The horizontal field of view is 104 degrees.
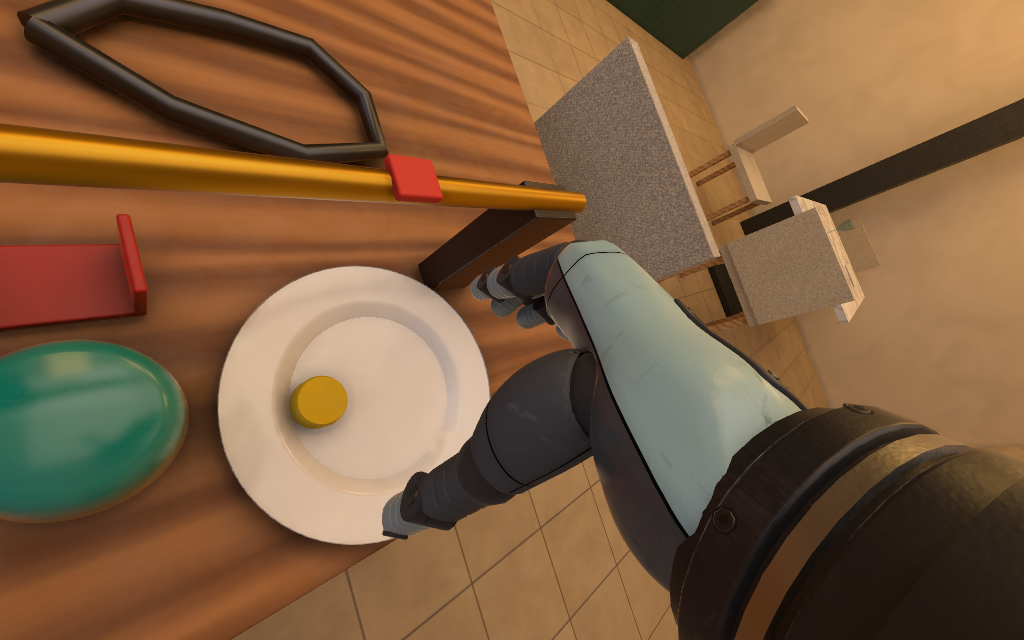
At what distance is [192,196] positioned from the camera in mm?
344

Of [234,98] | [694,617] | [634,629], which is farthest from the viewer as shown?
[634,629]

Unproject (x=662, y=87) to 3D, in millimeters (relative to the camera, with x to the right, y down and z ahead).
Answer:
(1480, -2287, 3931)

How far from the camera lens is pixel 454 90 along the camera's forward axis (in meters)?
0.617

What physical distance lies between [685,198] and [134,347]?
32.38 inches

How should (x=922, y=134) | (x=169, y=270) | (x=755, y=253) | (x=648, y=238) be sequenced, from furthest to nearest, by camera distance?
(x=922, y=134), (x=755, y=253), (x=648, y=238), (x=169, y=270)

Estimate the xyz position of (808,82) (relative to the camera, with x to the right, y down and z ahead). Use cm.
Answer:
(315.7, -252.9, 425.5)

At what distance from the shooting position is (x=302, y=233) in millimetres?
397

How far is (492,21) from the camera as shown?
748 millimetres

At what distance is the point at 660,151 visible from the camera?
796mm

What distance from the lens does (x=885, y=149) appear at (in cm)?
393.2

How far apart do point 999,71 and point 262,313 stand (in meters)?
5.707

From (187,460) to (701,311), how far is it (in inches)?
122.97

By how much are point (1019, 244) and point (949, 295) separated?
23.15 inches

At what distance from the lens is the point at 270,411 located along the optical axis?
323mm

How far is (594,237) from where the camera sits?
0.930 meters

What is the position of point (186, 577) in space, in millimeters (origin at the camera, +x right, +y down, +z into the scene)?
(-224, 177, 275)

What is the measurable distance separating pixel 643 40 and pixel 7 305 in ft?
16.111

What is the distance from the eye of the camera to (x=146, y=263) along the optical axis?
12.22 inches

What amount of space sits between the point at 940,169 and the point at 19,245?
5.236 meters

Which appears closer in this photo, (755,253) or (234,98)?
(234,98)

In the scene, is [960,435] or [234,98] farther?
[960,435]

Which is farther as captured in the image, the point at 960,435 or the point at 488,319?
the point at 960,435
